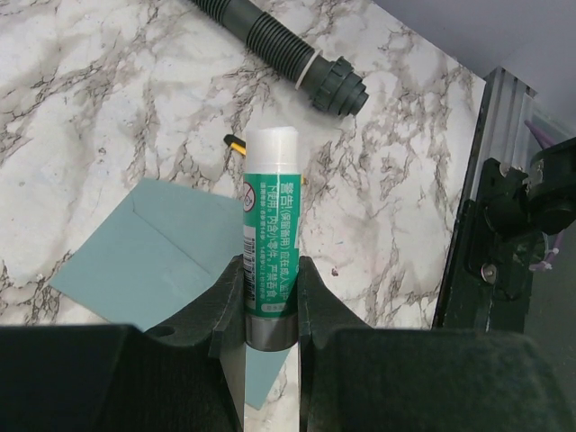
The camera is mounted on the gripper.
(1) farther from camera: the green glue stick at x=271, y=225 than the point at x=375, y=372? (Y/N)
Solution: Y.
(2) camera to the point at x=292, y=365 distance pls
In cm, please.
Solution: About 3.2cm.
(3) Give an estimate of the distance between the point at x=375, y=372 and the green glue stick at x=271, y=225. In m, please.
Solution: About 0.081m.
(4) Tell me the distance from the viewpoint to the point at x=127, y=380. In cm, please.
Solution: About 3.2cm.
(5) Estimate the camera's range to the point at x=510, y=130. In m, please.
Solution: About 0.594m.
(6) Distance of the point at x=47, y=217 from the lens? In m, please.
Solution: About 0.319m.
